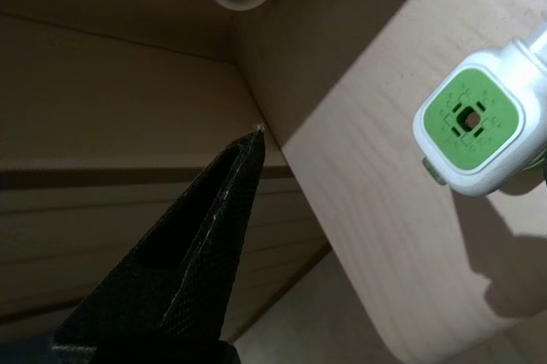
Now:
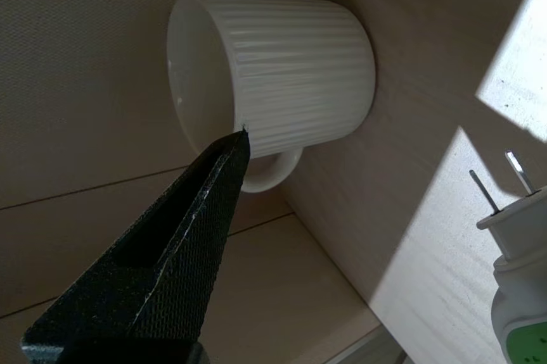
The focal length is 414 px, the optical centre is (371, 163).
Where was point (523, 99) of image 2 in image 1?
out of view
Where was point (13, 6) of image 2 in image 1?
out of view
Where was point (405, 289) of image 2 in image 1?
[320, 132]
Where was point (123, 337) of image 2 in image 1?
on the gripper
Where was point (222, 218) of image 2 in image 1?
on the gripper
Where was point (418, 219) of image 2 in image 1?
[353, 69]
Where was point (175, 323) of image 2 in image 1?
on the gripper
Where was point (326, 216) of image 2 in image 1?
[268, 66]
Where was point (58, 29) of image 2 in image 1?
out of view
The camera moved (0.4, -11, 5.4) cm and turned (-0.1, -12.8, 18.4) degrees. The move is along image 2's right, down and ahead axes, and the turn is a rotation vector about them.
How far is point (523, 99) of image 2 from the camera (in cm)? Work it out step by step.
In image 1: out of view, so can't triangulate
Estimated depth ≈ 18.8 cm
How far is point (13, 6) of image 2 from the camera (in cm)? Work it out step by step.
In image 1: out of view, so can't triangulate
Estimated depth ≈ 18.0 cm
